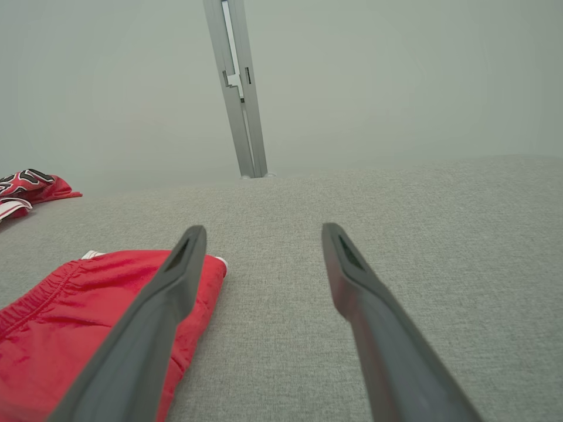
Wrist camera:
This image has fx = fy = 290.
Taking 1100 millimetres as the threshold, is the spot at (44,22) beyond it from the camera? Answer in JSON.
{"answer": false}
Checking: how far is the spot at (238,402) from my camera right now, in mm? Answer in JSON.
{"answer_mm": 180}
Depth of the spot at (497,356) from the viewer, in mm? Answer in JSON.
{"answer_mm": 192}
